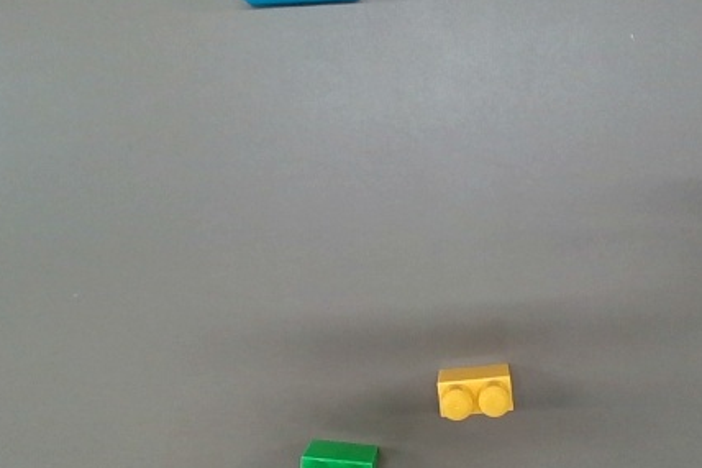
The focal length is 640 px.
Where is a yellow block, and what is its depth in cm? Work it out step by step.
Position in the image: (469, 390)
Opposite edges: (438, 395), (510, 389)
Apparent size = sqrt((510 - 438)**2 + (395 - 389)**2) = 72 px
Actual size ~ 6.0 cm
Distance from the camera = focal length * actual size / apparent size = 640 * 6.0 / 72 = 53.3 cm
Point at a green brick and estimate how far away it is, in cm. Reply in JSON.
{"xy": [341, 467], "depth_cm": 53.2}
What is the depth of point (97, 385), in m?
0.582
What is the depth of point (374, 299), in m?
0.560
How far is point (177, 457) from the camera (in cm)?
59.3
